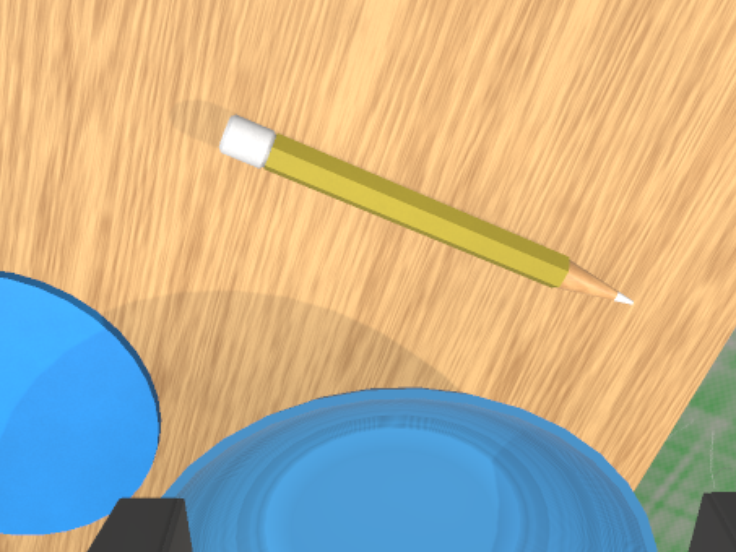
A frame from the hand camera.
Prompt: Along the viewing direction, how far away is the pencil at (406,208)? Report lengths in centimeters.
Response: Close to 21.3cm.

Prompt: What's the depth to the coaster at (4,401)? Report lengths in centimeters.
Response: 24.5cm or so.

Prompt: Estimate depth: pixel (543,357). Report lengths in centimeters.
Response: It's about 24.5cm away.

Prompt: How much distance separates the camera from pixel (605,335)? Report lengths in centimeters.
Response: About 24.2cm from the camera.

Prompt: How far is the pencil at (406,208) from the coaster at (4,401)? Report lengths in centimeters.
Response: ~14.0cm

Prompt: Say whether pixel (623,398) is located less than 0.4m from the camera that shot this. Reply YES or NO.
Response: YES

